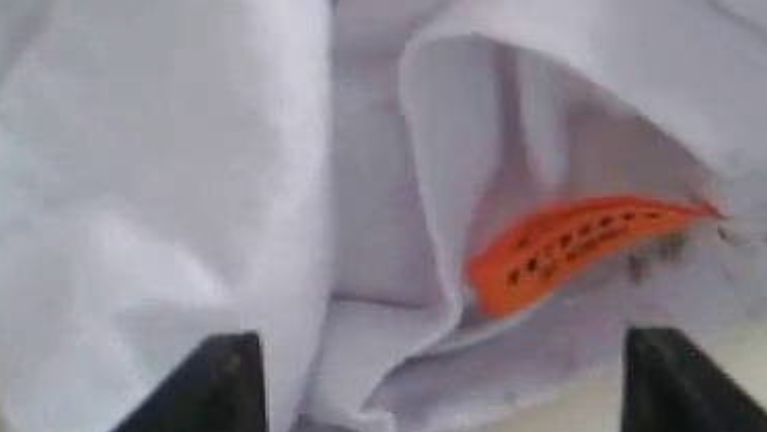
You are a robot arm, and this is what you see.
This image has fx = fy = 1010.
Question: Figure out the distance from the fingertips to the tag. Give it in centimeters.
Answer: 10.8

